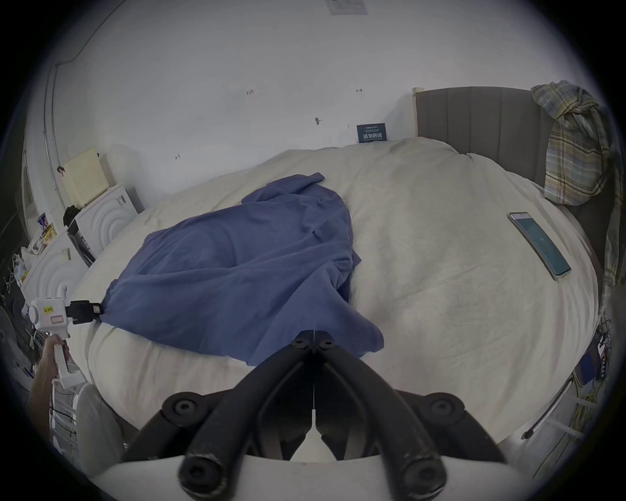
point (227, 298) distance from lens = 196 mm.
point (389, 96) range from camera = 767 mm.
farther of point (372, 148) and point (338, 211) = Point (372, 148).
depth at point (216, 177) = 985 mm.
